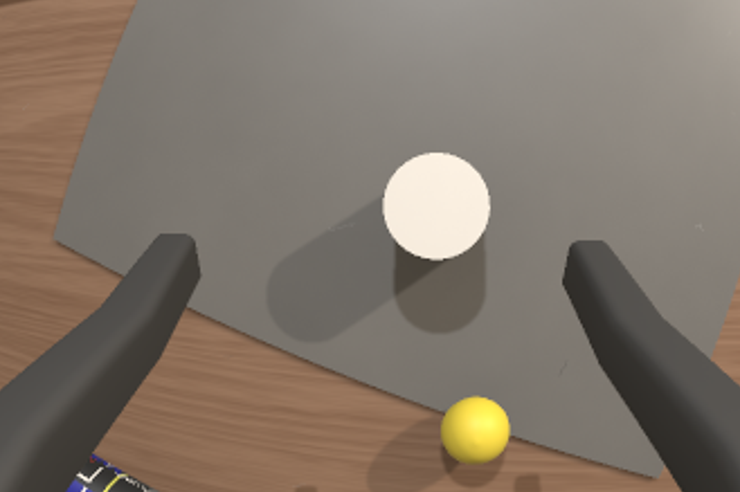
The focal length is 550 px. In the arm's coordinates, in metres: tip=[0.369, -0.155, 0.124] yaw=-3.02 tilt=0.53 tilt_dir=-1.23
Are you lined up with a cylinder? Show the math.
Cylinder: at (437, 205)
Where the gripper would land: (417, 251)
Error right in the picture ≈ 0.009 m
Error up in the picture ≈ 0.016 m
Picture right, in the arm's axes = (cos(yaw), sin(yaw)) = (cos(-3.02), sin(-3.02)) = (-0.993, -0.121)
Picture up, in the arm's axes = (-sin(yaw), cos(yaw)) = (0.121, -0.993)
Move = error right · picture right + error up · picture up = 0.009 · (-0.993, -0.121) + 0.016 · (0.121, -0.993) = (-0.007, -0.017) m
Goal = tip + move = (0.369, -0.155) + (-0.007, -0.017) = (0.362, -0.172) m
Distance to move = √((-0.007)² + (-0.017)²) = 0.018 m
Lined up (within 0.02 m)? 0.018 < 0.02, so yes
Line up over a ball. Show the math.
Ball: at (475, 430)
Where the gripper would land: (417, 251)
Error right in the picture ≈ 0.024 m
Error up in the picture ≈ -0.061 m
Picture right, in the arm's axes = (cos(yaw), sin(yaw)) = (cos(-3.02), sin(-3.02)) = (-0.993, -0.121)
Picture up, in the arm's axes = (-sin(yaw), cos(yaw)) = (0.121, -0.993)
Move = error right · picture right + error up · picture up = 0.024 · (-0.993, -0.121) + (-0.061) · (0.121, -0.993) = (-0.031, 0.058) m
Goal = tip + move = (0.369, -0.155) + (-0.031, 0.058) = (0.338, -0.097) m
Distance to move = √((-0.031)² + 0.058²) = 0.066 m
Lined up to begin with (within 0.02 m)? 0.066 ≥ 0.02, so no
